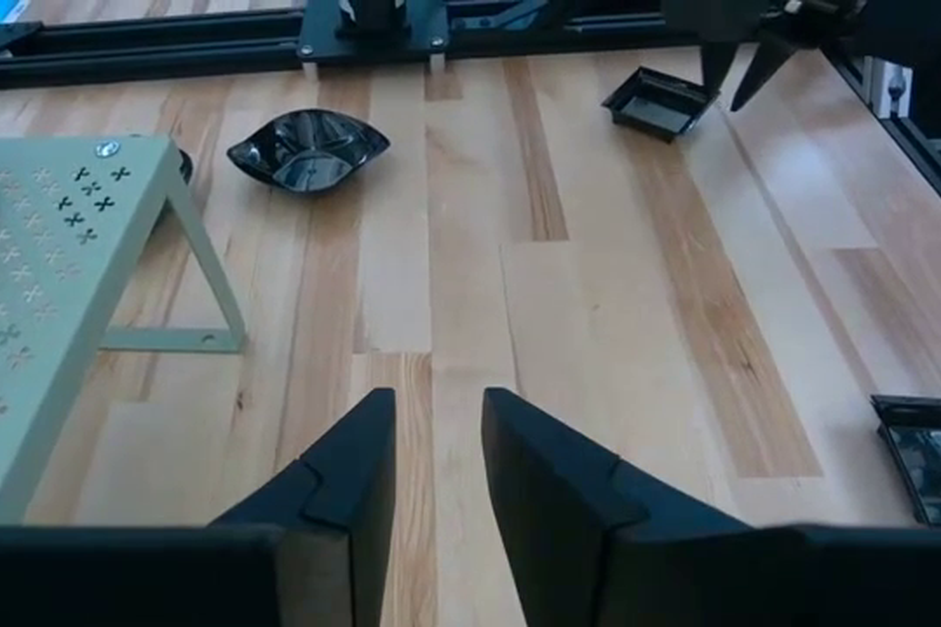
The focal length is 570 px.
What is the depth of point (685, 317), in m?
0.311
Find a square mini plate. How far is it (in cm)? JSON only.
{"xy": [659, 103], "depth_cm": 41.1}
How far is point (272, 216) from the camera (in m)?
0.384
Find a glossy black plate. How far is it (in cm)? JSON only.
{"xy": [314, 145], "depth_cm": 39.0}
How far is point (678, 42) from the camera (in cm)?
46.4
